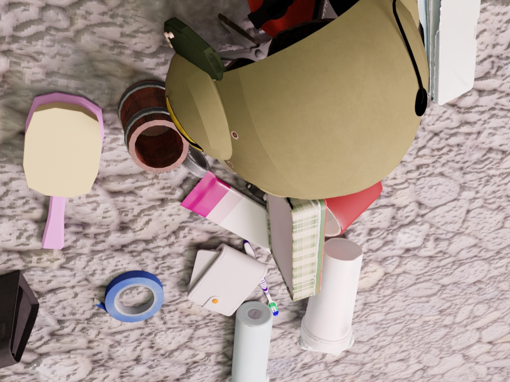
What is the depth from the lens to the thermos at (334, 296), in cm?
86.4
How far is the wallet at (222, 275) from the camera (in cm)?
78.7
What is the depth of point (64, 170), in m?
0.603
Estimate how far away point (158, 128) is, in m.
0.555
